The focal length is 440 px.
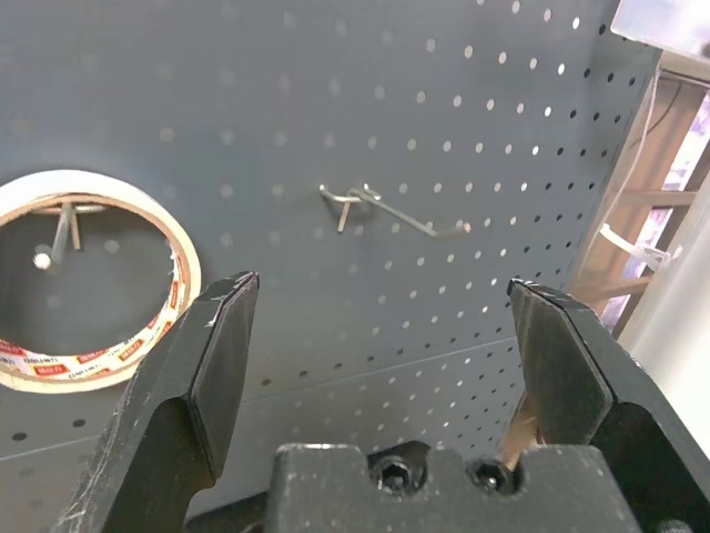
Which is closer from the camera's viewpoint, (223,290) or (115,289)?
(223,290)

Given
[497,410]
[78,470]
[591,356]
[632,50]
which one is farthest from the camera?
[497,410]

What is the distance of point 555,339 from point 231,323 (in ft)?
0.242

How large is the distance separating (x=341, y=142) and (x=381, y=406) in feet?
0.654

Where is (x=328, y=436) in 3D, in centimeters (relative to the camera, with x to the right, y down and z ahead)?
(-1.5, 12.5, 31.6)

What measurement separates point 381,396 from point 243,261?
6.24 inches

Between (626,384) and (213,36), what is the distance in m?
0.189

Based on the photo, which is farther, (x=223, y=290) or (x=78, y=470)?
(x=78, y=470)

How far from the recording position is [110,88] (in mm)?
173

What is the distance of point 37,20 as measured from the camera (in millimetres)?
156

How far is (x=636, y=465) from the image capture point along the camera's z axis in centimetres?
7.6

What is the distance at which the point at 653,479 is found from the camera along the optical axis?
7.2 centimetres

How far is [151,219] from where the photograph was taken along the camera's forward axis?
18.3cm

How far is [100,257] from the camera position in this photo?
0.190m

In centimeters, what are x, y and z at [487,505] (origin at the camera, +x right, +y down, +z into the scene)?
(1.7, 3.1, 5.5)

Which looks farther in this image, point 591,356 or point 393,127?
point 393,127

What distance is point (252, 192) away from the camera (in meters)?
0.217

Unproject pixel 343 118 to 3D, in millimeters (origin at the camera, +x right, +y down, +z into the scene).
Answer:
(-3, -73, 223)

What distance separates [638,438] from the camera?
0.076 metres

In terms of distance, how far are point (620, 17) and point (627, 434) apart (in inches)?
11.49

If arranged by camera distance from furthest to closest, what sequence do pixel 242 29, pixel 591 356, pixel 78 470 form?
pixel 78 470 → pixel 242 29 → pixel 591 356

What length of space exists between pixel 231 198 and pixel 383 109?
0.299 feet

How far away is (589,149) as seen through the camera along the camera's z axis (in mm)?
322
